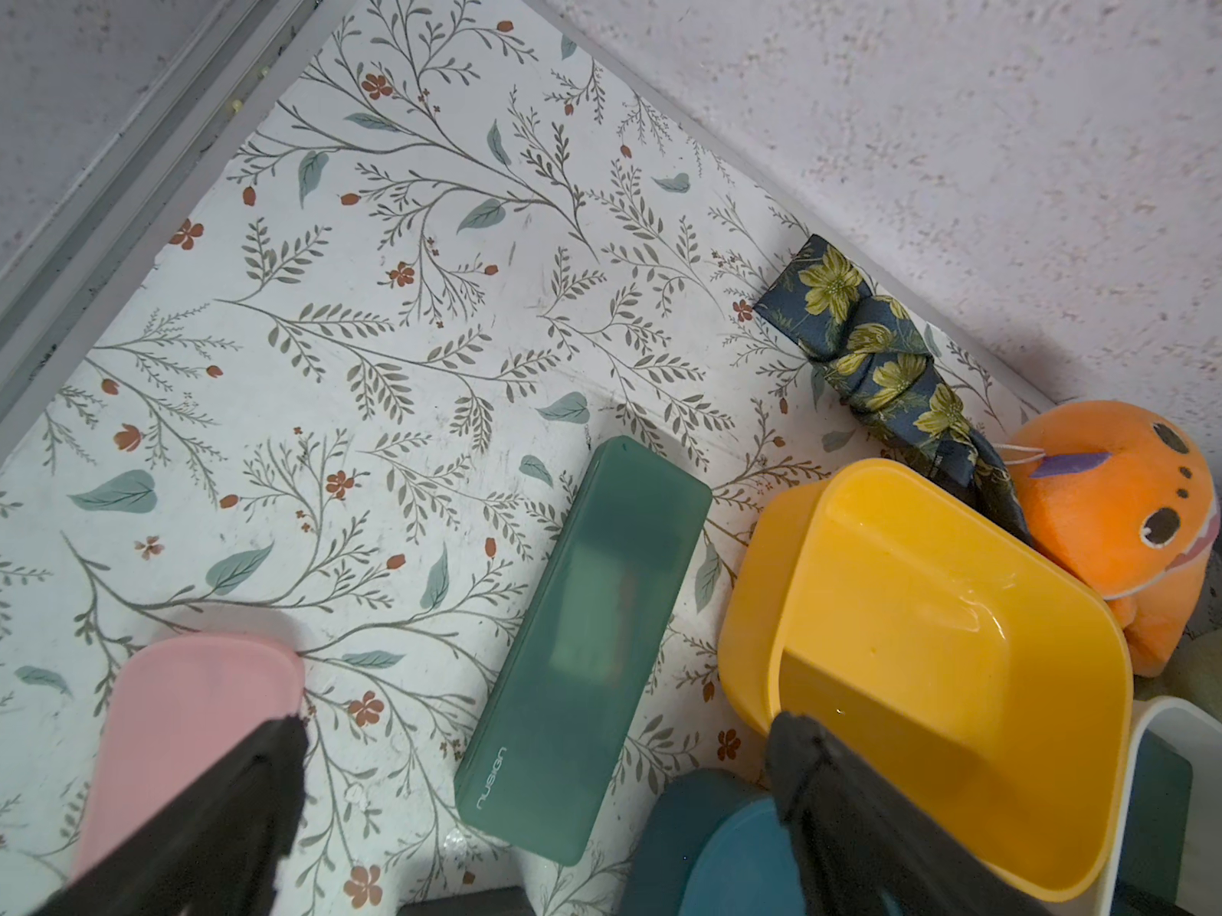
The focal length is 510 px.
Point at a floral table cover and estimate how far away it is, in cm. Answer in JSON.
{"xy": [462, 276], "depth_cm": 29.5}
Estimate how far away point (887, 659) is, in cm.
32.7
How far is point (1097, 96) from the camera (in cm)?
26.8
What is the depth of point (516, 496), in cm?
28.8
